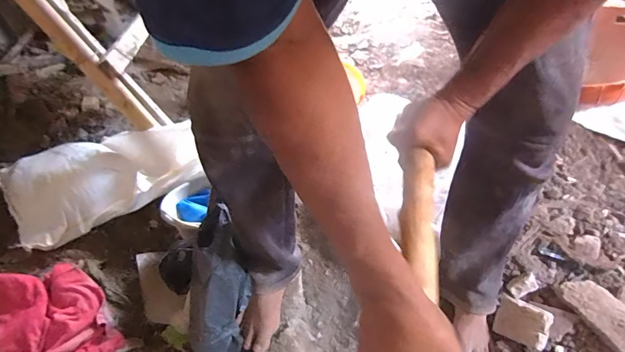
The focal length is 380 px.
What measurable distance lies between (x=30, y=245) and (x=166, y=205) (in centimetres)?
32.5

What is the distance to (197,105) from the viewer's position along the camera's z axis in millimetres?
458

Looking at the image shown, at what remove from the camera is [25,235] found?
90.2 cm

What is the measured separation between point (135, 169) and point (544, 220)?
3.503 ft

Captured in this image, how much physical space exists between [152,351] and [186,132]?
0.614 metres

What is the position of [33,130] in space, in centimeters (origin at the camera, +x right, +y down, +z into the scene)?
(-93.3, -14.9, 126.8)

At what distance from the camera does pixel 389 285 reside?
31.2 centimetres

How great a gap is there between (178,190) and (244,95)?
652mm

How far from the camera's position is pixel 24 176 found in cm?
100.1

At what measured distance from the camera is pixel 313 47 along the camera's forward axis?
0.298 metres

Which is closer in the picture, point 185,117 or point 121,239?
point 121,239

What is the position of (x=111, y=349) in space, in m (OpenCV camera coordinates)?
(-0.440, 0.380, 0.805)

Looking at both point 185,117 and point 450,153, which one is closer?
point 450,153

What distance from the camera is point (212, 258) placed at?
27.56 inches

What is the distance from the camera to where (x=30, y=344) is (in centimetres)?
74.5

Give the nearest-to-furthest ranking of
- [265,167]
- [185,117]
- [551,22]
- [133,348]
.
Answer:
[551,22] → [265,167] → [133,348] → [185,117]

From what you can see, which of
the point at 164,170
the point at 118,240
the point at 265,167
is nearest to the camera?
the point at 265,167

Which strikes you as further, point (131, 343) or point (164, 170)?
point (164, 170)

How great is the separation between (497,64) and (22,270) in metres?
1.074

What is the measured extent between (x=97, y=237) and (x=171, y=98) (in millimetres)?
752

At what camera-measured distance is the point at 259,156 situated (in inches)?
21.08

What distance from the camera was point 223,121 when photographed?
47.1 cm

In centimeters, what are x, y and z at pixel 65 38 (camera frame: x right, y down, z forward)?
(-61.4, -34.1, 95.6)
